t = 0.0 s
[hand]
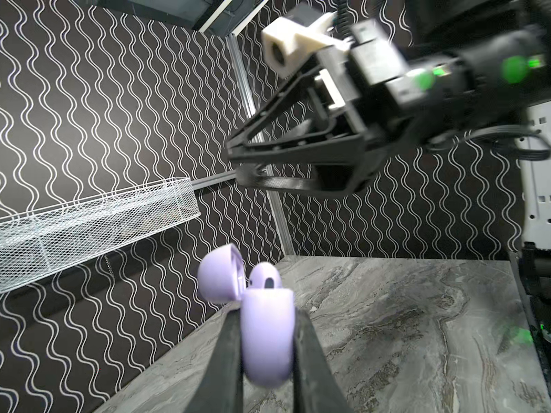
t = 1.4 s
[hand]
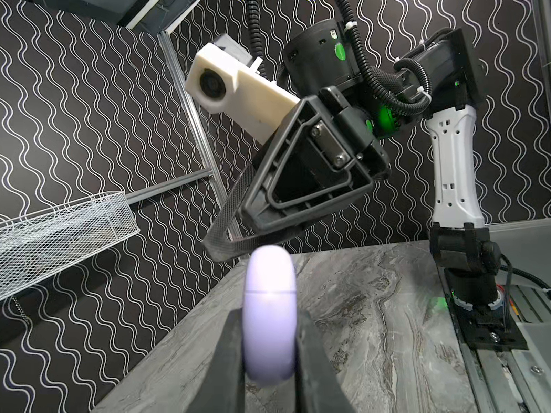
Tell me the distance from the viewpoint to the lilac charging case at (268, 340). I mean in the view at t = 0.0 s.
about 3.0 inches

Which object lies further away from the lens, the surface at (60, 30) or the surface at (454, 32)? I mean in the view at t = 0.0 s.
the surface at (60, 30)

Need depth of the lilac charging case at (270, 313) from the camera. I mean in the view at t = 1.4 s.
about 3.2 inches

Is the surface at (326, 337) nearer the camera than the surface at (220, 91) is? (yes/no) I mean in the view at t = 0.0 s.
yes

